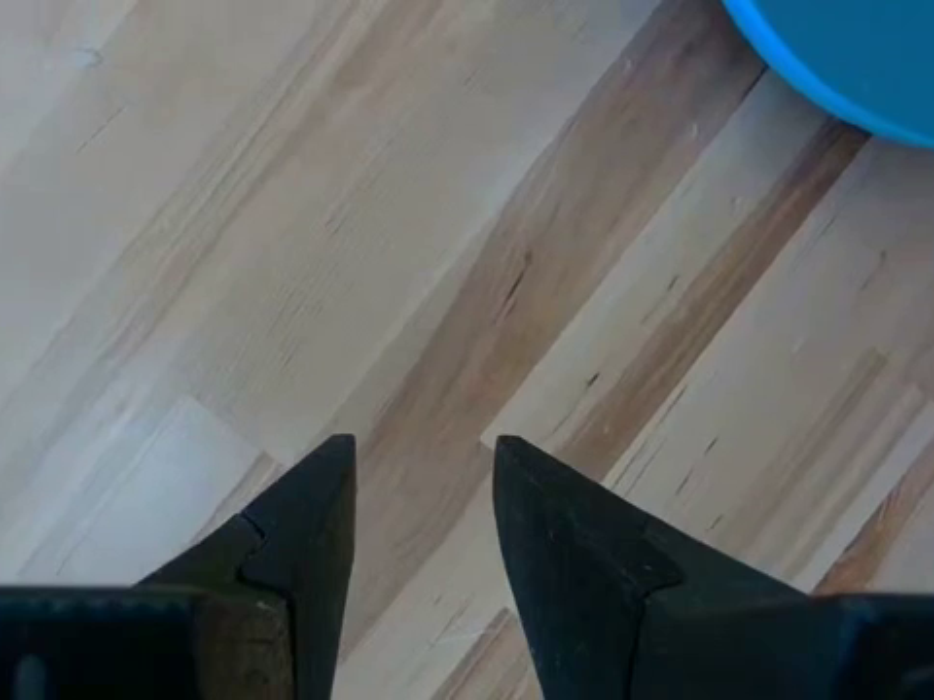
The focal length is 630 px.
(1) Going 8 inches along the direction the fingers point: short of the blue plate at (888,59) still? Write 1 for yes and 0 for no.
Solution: 0
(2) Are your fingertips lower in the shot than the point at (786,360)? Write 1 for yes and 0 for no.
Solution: 1
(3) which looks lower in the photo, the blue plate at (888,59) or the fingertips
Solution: the fingertips
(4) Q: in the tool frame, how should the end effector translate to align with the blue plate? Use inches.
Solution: 6.3 to the right and 3.0 up
